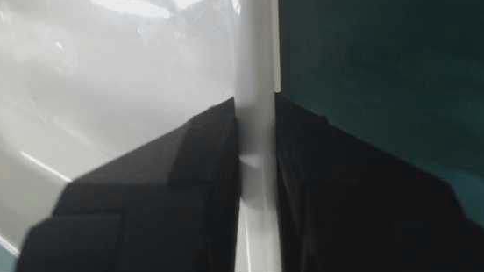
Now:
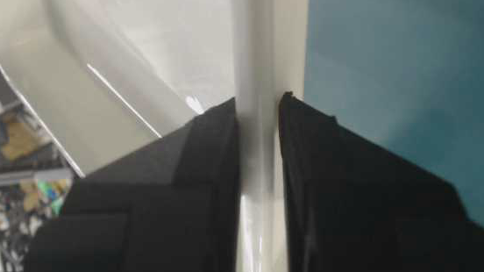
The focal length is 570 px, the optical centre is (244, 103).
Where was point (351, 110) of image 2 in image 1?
out of view
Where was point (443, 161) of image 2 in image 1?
out of view
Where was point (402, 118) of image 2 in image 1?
out of view
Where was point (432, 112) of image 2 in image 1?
out of view
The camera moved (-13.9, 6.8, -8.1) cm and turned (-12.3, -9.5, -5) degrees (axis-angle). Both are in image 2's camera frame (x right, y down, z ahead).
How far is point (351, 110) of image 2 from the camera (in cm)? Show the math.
Match in image 1: out of view, so can't triangulate
Depth by eye ~ 54.8 cm
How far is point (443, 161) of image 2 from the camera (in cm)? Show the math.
Match in image 1: out of view, so can't triangulate
Depth by eye ~ 48.2 cm
